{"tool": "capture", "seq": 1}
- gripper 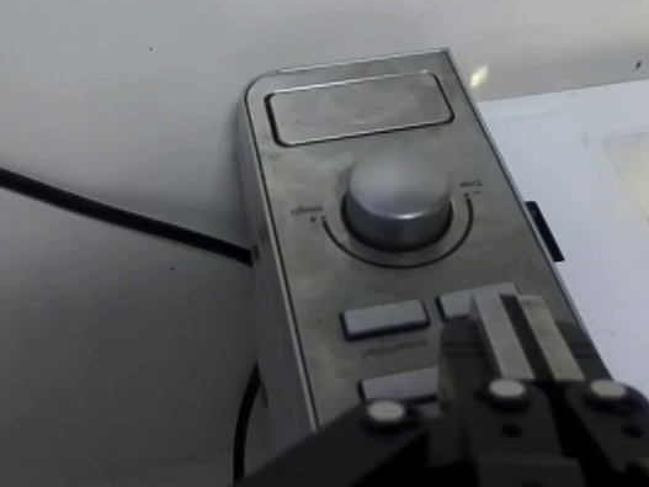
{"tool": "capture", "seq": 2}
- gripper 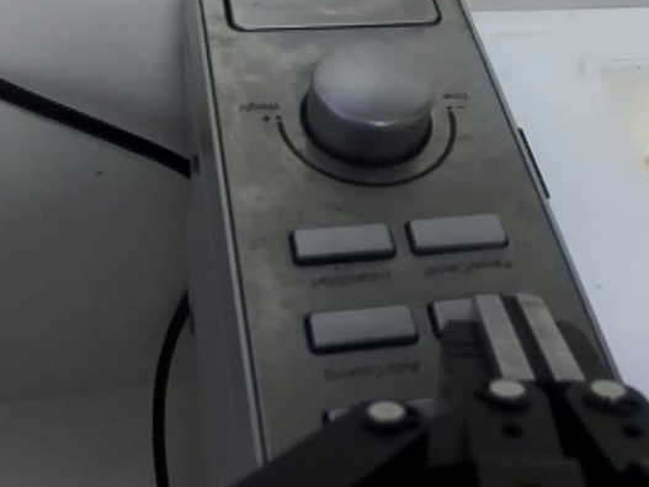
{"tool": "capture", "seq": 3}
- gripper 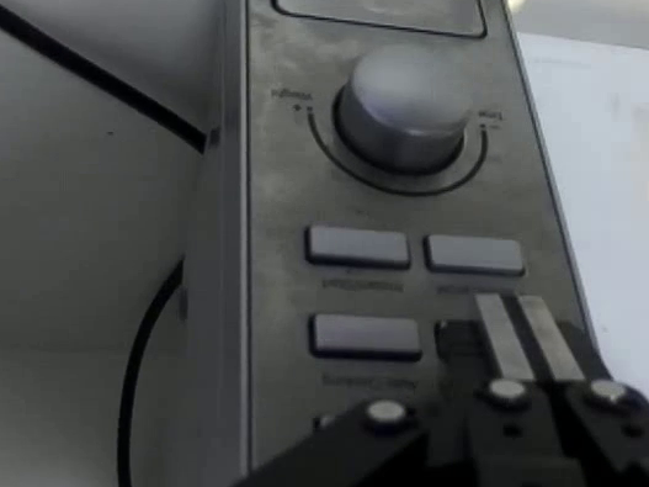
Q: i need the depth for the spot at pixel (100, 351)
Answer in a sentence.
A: The photo places the spot at pixel (100, 351) at a depth of 486mm.
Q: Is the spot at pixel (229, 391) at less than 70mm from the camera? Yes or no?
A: no
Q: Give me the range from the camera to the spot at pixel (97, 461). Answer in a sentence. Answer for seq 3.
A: From the lens, the spot at pixel (97, 461) is about 456mm away.
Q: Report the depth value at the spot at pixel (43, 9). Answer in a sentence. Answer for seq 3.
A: Looking through the camera, the spot at pixel (43, 9) is about 280mm away.
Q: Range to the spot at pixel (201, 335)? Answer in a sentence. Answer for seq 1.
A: Judging by eye, the spot at pixel (201, 335) is 430mm from the camera.
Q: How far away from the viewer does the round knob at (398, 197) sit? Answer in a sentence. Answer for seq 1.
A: The round knob at (398, 197) sits 242mm from the camera.
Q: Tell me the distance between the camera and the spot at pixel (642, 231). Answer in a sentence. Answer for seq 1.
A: The estimated depth of the spot at pixel (642, 231) from the camera is 286mm.
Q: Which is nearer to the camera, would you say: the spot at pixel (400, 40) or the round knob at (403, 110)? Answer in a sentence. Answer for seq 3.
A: The nearer to the camera, of the spot at pixel (400, 40) and the round knob at (403, 110), is the round knob at (403, 110).
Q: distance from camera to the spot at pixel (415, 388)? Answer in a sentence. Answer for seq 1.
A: The scene depth at the spot at pixel (415, 388) is 213mm.
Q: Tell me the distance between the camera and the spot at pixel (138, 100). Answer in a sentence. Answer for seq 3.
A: The z-distance from the camera to the spot at pixel (138, 100) is 311mm.
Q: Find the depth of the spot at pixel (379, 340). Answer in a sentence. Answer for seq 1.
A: The spot at pixel (379, 340) appears at a camera distance of 223mm.
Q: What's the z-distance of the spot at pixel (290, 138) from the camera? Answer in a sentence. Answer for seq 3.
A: Looking through the camera, the spot at pixel (290, 138) is about 198mm away.
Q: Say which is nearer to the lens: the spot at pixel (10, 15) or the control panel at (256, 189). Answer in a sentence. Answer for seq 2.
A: For the spot at pixel (10, 15) versus the control panel at (256, 189), closer to the camera is the control panel at (256, 189).
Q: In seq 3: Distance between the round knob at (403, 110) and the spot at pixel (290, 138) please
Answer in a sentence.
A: In the real scene, the round knob at (403, 110) and the spot at pixel (290, 138) are separated by 27mm, point to point.
